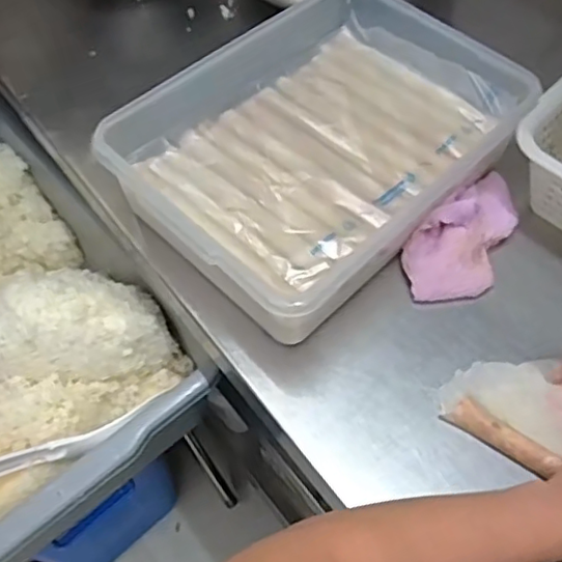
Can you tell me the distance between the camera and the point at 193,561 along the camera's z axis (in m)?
1.256

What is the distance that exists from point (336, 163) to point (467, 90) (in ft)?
0.529

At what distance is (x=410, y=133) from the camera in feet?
2.109

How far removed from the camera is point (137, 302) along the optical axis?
69.5 cm

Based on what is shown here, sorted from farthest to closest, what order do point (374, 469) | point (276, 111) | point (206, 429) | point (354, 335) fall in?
point (206, 429)
point (276, 111)
point (354, 335)
point (374, 469)

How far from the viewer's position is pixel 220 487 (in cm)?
127.8

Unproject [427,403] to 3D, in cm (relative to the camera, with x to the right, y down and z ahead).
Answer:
(12.4, 10.4, 54.1)

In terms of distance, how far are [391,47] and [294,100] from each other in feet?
0.421

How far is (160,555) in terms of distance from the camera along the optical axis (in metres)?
1.257

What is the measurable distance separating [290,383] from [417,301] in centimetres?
14.0

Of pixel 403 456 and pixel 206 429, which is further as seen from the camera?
pixel 206 429

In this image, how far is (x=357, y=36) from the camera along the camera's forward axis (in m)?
0.713

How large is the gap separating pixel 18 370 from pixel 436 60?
1.773 ft

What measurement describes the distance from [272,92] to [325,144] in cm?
9.1

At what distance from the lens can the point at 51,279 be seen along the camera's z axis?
64.9 centimetres

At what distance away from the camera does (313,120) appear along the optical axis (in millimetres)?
652

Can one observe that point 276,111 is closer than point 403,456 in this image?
No

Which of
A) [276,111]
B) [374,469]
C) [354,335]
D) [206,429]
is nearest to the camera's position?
[374,469]

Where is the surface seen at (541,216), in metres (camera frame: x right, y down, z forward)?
(0.262, -0.065, 0.636)

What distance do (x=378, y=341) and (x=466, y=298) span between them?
0.094m

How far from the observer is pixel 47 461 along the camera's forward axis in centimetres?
63.3

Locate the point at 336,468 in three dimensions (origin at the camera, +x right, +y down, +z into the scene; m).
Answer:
(0.045, 0.150, 0.516)

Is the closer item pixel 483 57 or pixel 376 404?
pixel 376 404
